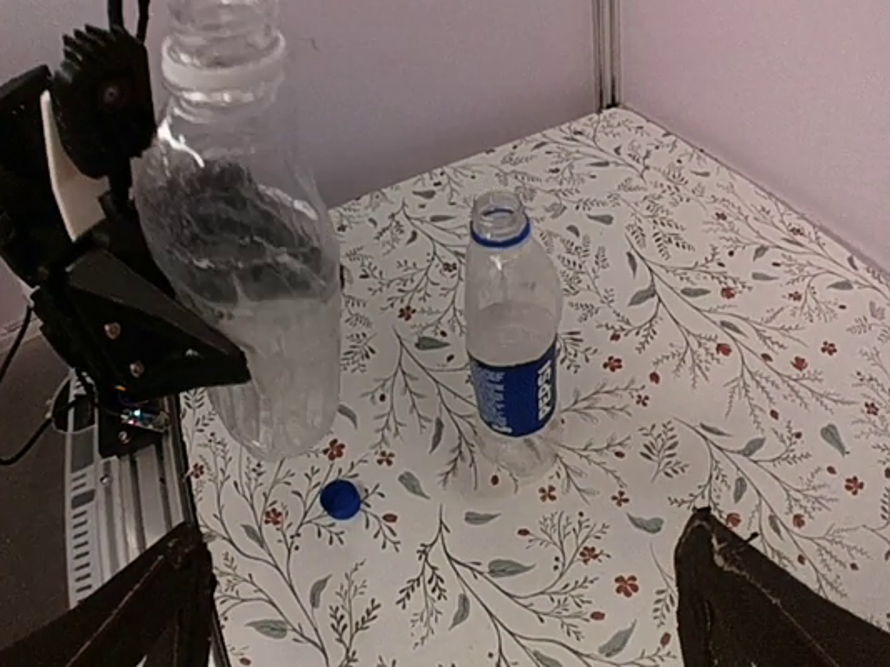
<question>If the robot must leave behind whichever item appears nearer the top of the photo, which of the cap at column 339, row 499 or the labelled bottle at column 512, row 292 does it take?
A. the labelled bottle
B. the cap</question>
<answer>B</answer>
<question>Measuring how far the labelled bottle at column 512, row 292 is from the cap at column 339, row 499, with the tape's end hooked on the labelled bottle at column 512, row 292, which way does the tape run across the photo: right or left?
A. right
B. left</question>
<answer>B</answer>
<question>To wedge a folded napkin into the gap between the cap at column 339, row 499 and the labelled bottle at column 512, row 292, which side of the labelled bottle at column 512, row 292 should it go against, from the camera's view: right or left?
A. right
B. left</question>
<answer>B</answer>
